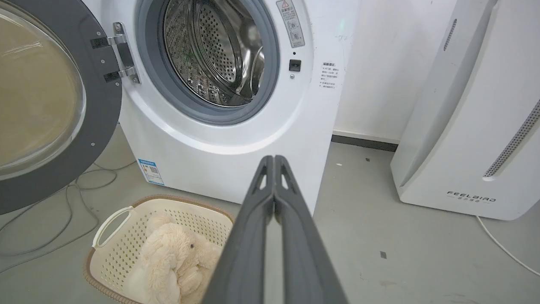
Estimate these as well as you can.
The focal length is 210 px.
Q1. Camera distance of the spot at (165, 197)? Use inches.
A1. roughly 22.2 in

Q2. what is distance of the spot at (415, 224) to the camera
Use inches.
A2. roughly 26.8 in

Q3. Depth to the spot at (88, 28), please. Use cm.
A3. roughly 40.9 cm

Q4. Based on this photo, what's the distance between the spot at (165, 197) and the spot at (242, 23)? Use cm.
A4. roughly 62.9 cm

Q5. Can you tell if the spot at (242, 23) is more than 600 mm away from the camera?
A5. yes

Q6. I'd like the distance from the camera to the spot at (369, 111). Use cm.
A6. roughly 90.2 cm

